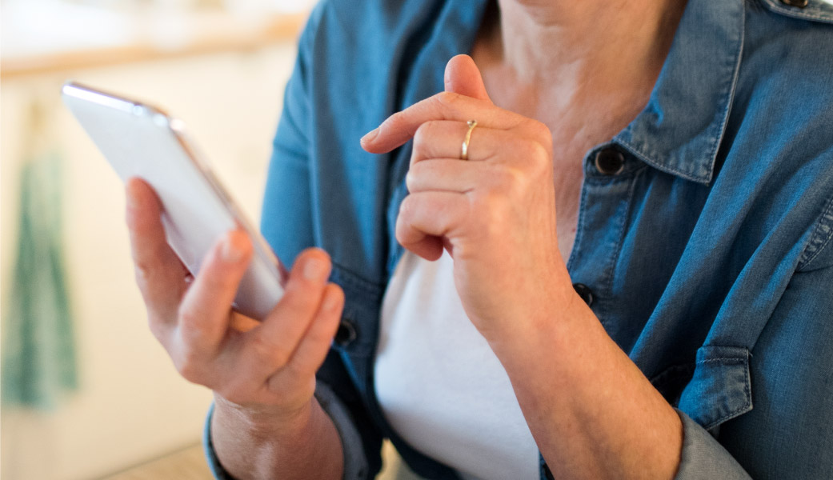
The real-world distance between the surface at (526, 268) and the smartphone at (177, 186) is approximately 17.6cm.
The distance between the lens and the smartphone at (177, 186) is 47.2cm.
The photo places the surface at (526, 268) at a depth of 51.8cm.
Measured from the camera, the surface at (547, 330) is 53.3cm away.
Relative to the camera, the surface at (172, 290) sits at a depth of 50.6cm.
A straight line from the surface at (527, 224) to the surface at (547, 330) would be 6.0cm long.
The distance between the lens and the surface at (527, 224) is 51.2cm.
